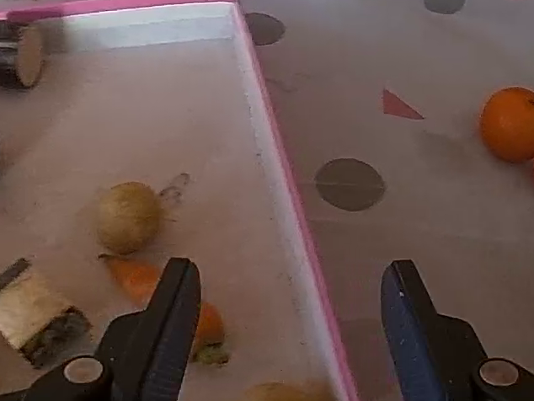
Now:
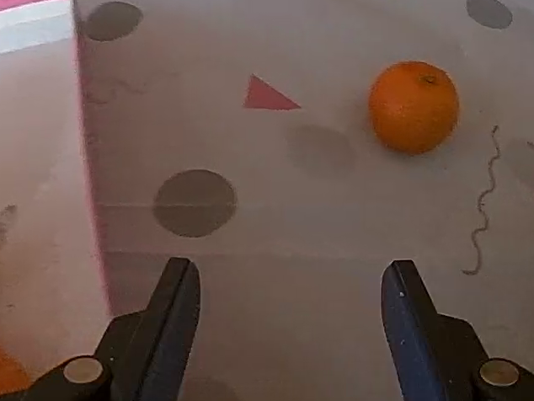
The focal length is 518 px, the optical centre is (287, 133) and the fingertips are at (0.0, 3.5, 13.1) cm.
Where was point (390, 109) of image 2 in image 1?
[502, 124]
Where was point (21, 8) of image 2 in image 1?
[185, 5]
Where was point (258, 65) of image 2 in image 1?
[387, 80]
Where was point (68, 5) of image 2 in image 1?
[231, 9]
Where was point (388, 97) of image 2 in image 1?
[500, 114]
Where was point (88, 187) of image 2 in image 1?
[278, 161]
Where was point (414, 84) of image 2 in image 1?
[522, 105]
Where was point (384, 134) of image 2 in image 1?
[493, 144]
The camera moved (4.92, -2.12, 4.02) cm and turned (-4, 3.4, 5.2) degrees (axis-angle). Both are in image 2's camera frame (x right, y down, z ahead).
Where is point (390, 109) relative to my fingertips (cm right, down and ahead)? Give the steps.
Same point in image 1: (502, 124)
Lens distortion: too large to triangulate
Depth ≈ 20.6 cm
Right of the camera = (x − centre x) × depth / focal length = (390 − 287) × 20.6 / 518 = 4.1 cm
Down from the camera = (y − centre y) × depth / focal length = (109 − 133) × 20.6 / 518 = -1.0 cm
From the fingertips = (right, down, depth) − fingertips = (4.1, -1.0, 20.6) − (0.0, 3.5, 13.1) = (4.1, -4.5, 7.5) cm
Between the fingers? no
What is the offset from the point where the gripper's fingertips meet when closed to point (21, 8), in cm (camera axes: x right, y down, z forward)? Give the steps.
Same point in image 1: (185, 5)
Lens distortion: too large to triangulate
Depth ≈ 22.0 cm
Right of the camera ≈ -12.8 cm
Down from the camera ≈ -6.0 cm
From the fingertips = (right, down, depth) − fingertips = (-12.8, -6.0, 22.0) − (0.0, 3.5, 13.1) = (-12.8, -9.5, 8.9) cm
Between the fingers? no
